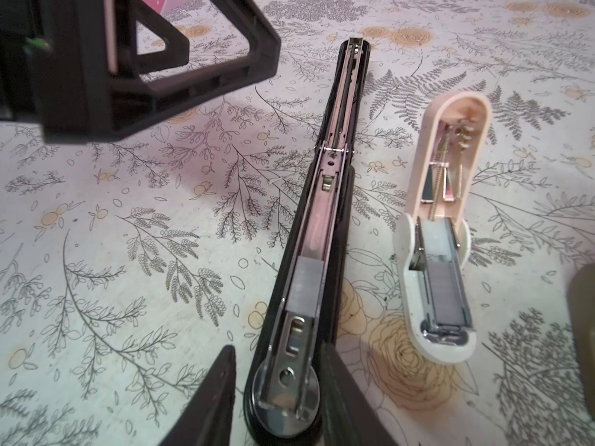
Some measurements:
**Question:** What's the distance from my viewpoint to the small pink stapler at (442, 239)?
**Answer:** 5.1 in

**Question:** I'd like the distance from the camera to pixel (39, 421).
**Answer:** 4.3 in

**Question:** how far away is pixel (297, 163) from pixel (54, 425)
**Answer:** 7.6 in

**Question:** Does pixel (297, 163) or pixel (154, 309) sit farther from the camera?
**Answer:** Pixel (297, 163)

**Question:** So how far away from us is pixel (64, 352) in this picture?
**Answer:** 5.0 in

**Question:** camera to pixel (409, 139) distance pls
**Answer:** 7.9 in

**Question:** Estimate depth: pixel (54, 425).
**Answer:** 4.3 in

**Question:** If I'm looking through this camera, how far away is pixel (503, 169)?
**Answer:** 7.1 in

